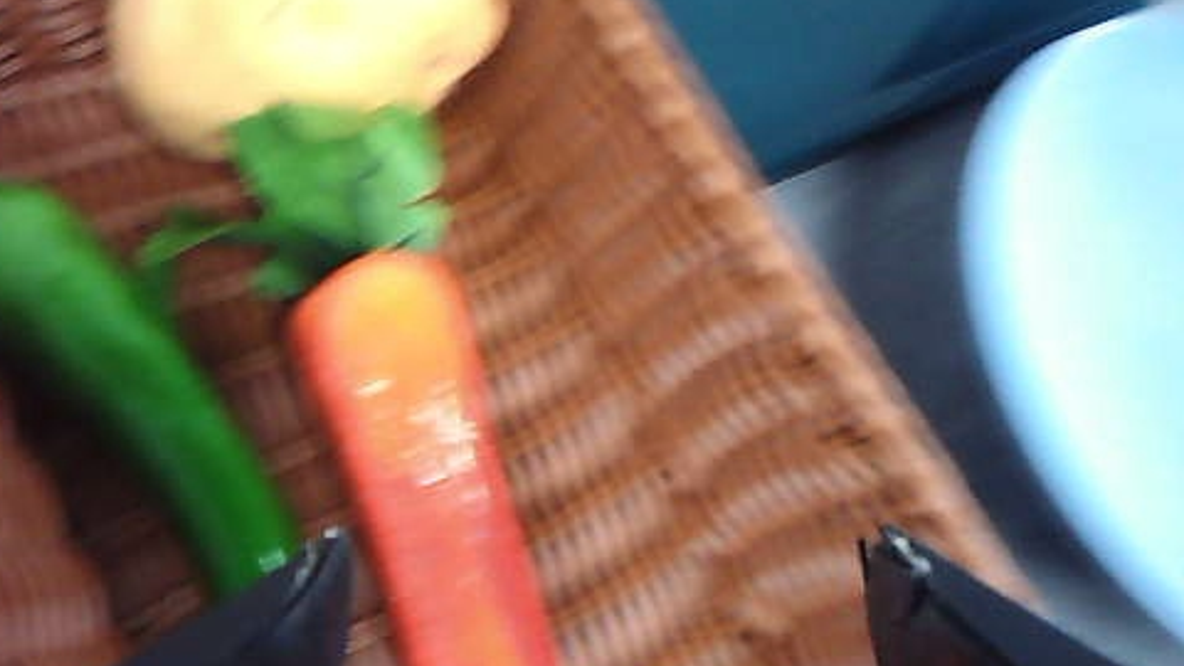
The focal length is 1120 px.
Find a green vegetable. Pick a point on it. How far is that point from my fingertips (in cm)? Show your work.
Where the fingertips would meet: at (612, 568), depth ≈ 13.3 cm
Green vegetable: at (33, 279), depth ≈ 23.4 cm
Ahead = object depth - fingertip depth = 23.4 - 13.3 = 10.1 cm
Right of the fingertips ≈ -12.1 cm
Down from the fingertips ≈ -4.0 cm
Distance = √(ahead² + right² + down²) = √(10.1² + (-12.1)² + (-4.0)²) = 16.3 cm
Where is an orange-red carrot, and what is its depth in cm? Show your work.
Pixel: (383, 334)
Opposite edges: (391, 608), (532, 562)
Apparent size = √((532 - 391)² + (608 - 562)²) = 148 px
Actual size ≈ 3.2 cm
Depth = focal length × actual size / apparent size = 1120 × 3.2 / 148 = 24.2 cm
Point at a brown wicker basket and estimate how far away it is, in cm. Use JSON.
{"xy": [706, 432], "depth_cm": 27.8}
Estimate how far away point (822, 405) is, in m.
0.258
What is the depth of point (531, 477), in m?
0.278
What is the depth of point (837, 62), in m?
0.382
